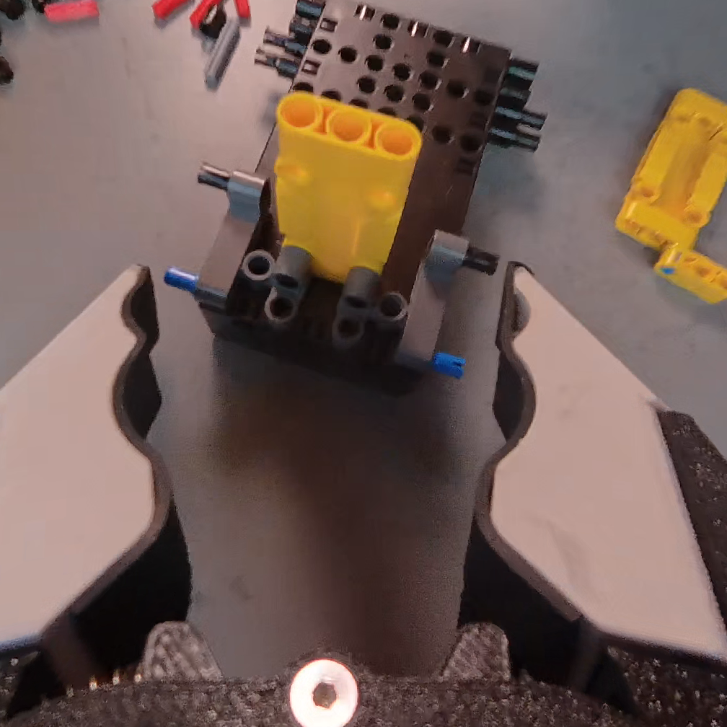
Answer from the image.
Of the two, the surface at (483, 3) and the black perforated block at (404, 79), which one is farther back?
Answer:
the surface at (483, 3)
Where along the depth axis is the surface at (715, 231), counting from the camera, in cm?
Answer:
roughly 19 centimeters
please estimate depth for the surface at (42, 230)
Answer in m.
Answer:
roughly 0.16 meters
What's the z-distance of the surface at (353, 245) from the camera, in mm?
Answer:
roughly 121 millimeters
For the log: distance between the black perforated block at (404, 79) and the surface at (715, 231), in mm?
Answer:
roughly 110 millimeters
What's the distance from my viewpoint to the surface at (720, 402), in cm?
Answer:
roughly 17 centimeters
